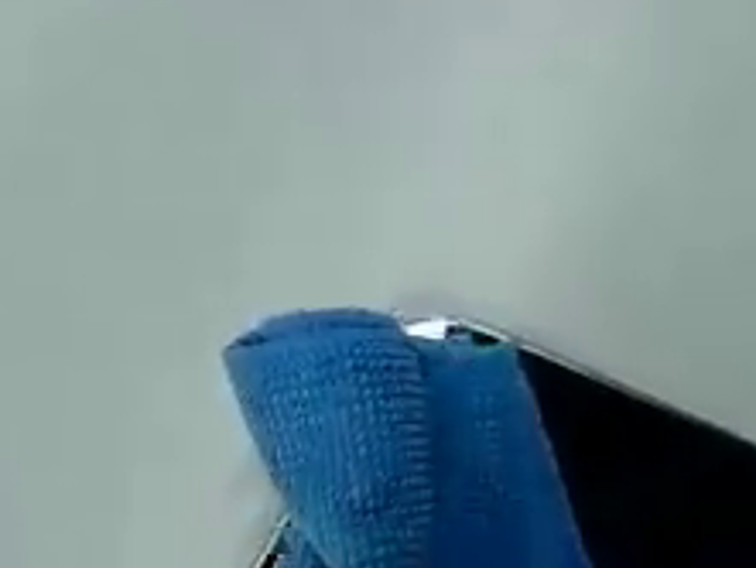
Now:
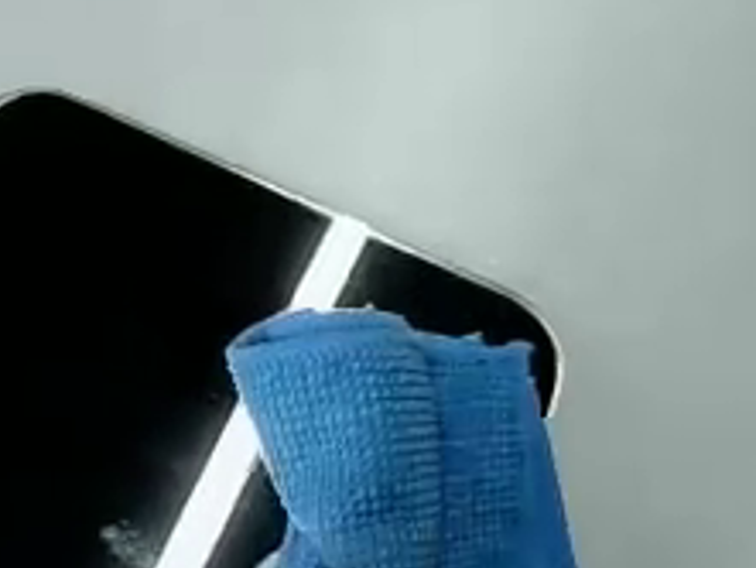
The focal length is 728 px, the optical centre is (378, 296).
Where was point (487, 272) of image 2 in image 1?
out of view
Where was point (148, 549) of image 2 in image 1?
out of view
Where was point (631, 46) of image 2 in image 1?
out of view
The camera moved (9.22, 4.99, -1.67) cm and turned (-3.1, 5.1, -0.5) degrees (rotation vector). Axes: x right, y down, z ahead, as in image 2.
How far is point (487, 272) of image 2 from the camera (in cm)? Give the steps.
Same point in image 1: out of view, so can't triangulate
Estimated depth ~ 16.7 cm
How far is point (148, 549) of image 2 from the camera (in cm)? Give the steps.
Same point in image 1: out of view, so can't triangulate
Estimated depth ~ 13.6 cm
